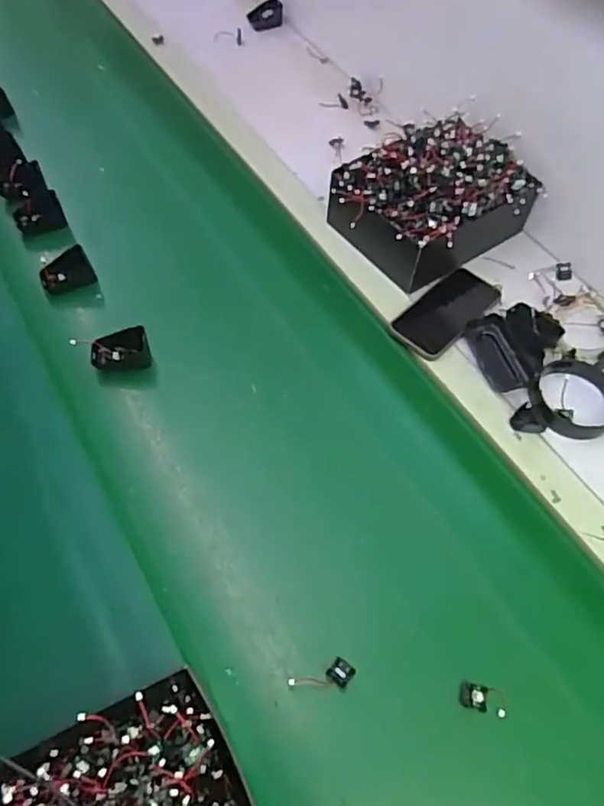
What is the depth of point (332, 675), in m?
0.529
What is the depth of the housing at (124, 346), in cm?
71.6
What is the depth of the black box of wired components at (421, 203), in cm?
81.1
